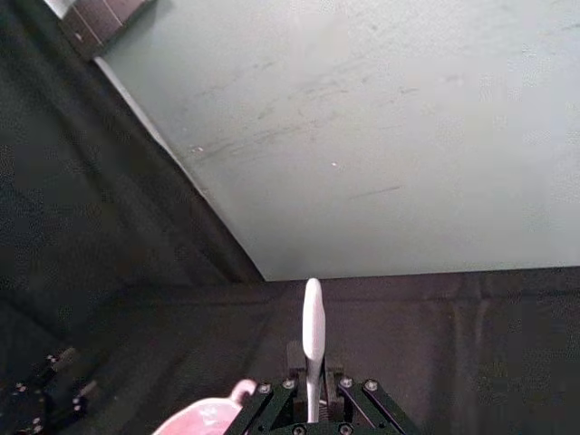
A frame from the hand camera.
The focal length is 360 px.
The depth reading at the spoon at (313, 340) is 14.7cm.
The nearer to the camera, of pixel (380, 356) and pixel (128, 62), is pixel (380, 356).
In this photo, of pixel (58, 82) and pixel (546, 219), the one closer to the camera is pixel (546, 219).
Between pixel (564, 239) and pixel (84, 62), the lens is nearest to pixel (564, 239).
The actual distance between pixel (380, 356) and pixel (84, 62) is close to 87.8cm.
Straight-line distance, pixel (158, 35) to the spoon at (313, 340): 77.9cm.
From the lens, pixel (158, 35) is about 73.4cm away.
